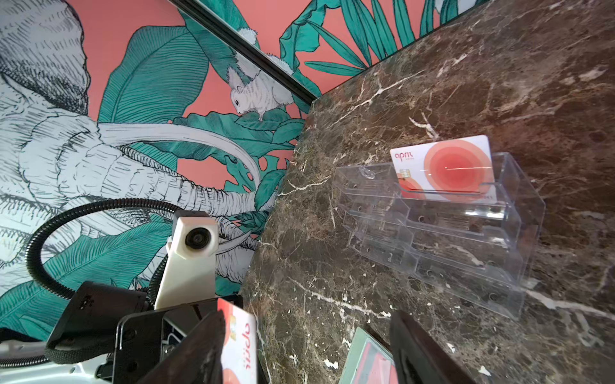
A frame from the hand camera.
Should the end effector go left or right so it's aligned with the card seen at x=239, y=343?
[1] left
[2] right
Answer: 1
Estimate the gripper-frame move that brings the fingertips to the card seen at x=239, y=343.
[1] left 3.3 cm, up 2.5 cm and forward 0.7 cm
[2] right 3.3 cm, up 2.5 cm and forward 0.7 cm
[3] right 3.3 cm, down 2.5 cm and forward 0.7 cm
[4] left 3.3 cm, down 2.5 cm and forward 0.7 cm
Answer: 4
